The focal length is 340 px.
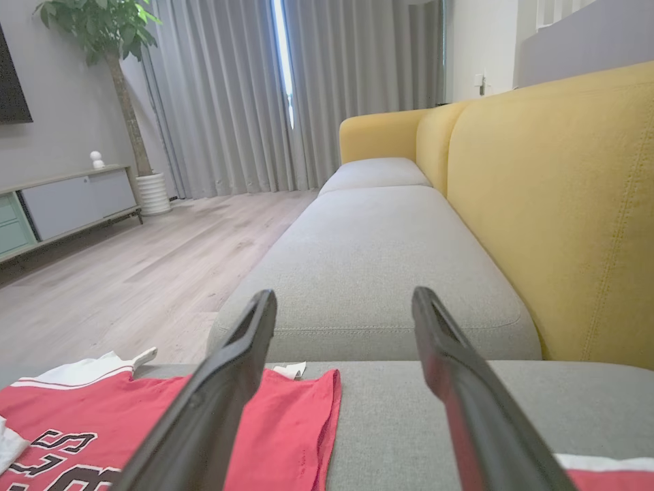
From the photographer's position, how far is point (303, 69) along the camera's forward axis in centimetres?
333.2

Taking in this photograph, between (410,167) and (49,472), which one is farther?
(410,167)

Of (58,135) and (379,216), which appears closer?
(379,216)

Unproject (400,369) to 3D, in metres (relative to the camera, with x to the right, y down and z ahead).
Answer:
(0.086, 0.144, 0.377)

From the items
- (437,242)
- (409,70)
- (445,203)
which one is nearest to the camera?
(437,242)

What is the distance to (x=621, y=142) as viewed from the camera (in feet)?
1.246

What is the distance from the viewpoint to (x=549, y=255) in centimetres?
50.6

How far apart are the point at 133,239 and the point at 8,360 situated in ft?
4.724

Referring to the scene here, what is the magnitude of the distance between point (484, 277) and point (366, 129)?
2218 millimetres

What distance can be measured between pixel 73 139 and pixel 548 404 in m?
3.391

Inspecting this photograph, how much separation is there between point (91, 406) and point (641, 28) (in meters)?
1.216

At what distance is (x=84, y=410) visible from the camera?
346mm

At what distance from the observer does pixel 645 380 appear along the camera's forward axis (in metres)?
0.323

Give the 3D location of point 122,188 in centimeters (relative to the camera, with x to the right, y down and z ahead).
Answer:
(-159.9, -44.3, 271.8)

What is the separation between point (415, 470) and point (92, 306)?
1653mm

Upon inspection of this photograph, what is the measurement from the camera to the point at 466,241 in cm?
77.6

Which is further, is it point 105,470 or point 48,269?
point 48,269

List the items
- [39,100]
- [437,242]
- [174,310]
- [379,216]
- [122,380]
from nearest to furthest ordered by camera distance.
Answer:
1. [122,380]
2. [437,242]
3. [379,216]
4. [174,310]
5. [39,100]

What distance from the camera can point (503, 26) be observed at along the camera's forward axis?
5.085 ft

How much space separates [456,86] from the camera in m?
2.602

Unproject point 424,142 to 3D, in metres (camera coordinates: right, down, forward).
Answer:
(0.581, -0.610, 2.021)

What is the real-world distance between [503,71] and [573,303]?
150.7cm

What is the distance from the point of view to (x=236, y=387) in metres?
0.076
